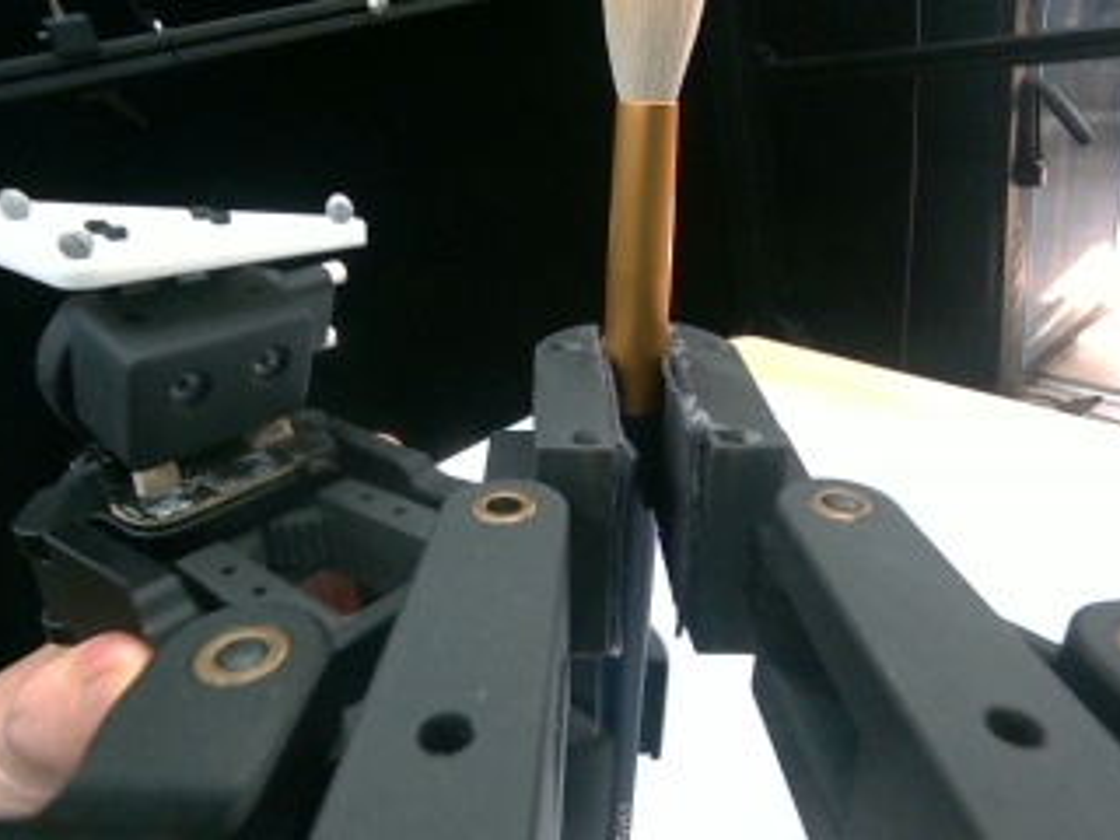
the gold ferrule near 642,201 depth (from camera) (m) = 0.099
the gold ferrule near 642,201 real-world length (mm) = 41
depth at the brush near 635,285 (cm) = 10.3
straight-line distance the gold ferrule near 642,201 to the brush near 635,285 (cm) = 1.1
